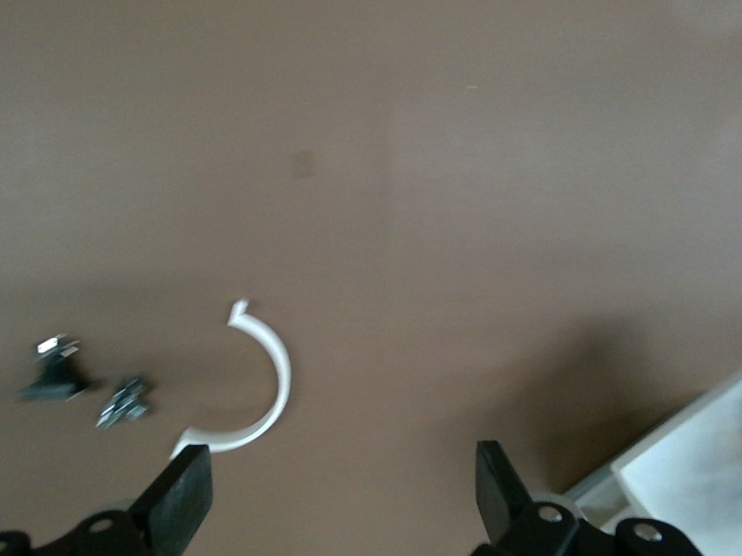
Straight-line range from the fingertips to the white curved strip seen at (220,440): 41.7 cm.
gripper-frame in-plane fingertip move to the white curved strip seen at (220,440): Left by 17.1 cm / down by 15.4 cm.
